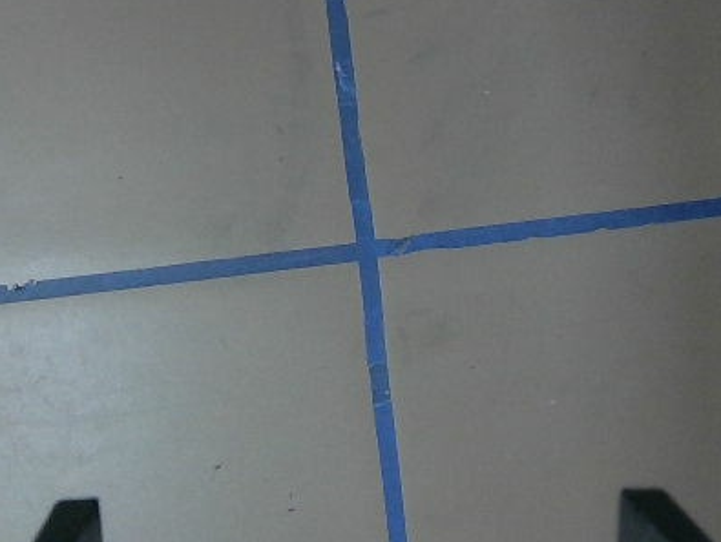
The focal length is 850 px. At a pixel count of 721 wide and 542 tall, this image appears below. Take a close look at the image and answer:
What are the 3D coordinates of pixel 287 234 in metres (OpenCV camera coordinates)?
(-0.038, -0.019, 0.444)

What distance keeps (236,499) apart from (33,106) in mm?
238

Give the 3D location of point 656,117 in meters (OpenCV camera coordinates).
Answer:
(0.151, -0.079, 0.445)

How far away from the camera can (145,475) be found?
46.8 centimetres

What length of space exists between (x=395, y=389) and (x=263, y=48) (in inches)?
7.65

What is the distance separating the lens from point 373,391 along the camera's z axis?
467 millimetres

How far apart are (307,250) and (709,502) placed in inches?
10.38

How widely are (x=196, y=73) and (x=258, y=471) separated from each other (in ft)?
0.715

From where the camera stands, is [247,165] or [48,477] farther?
[48,477]

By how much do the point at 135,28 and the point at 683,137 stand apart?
0.286 metres

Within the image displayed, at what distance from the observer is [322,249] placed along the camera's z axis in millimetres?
447

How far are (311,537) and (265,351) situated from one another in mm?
110

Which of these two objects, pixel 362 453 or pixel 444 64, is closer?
pixel 444 64

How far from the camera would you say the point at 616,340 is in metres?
0.470

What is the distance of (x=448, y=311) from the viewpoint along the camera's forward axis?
1.509 ft

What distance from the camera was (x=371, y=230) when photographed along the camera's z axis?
1.466 ft

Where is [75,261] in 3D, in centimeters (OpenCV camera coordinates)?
(-15.0, -0.4, 43.9)

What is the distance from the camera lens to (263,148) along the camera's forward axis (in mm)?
433

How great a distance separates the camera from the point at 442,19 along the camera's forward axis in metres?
0.425

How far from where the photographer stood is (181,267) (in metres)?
0.444

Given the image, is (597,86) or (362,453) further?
(362,453)
